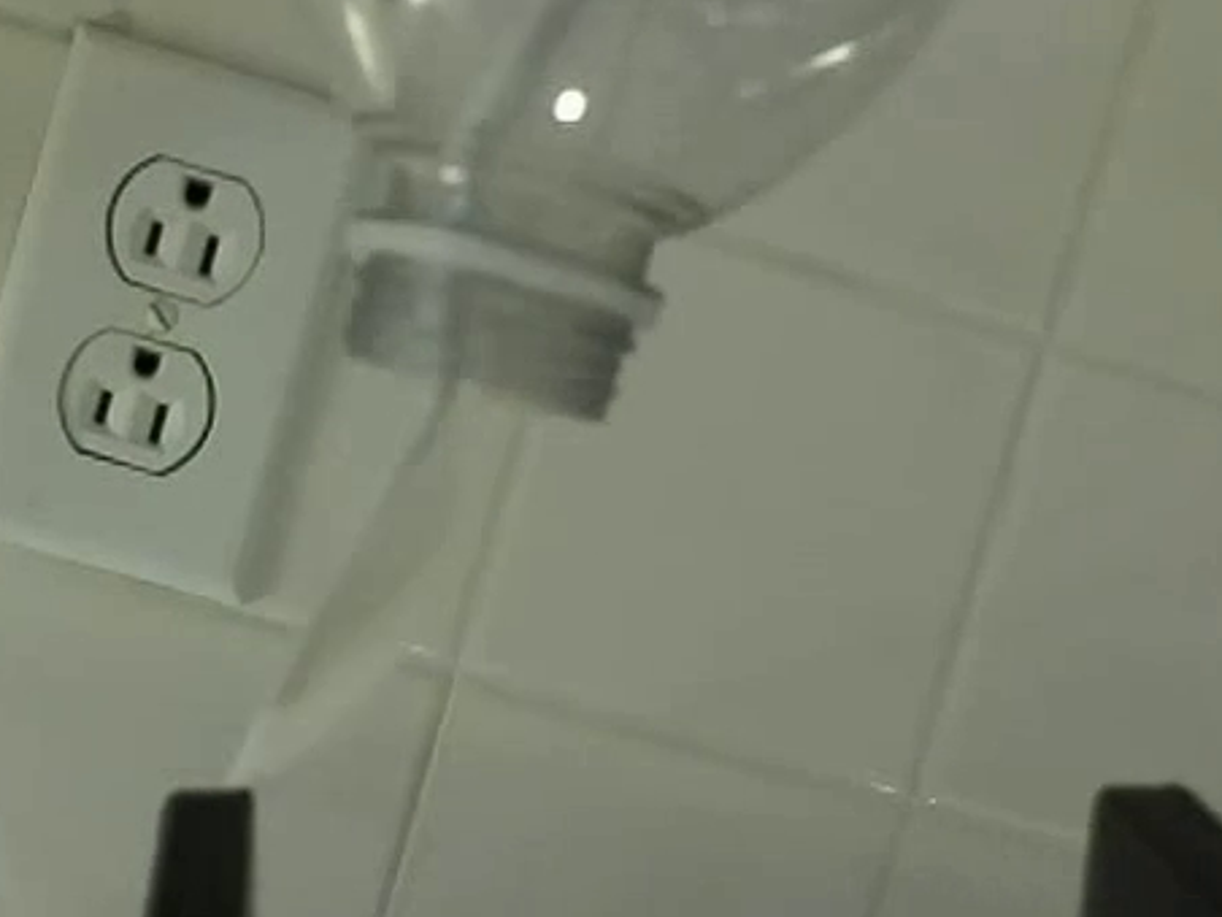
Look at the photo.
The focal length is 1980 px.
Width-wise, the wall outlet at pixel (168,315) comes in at 70 millimetres.
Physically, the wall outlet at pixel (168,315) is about 111 millimetres in length.
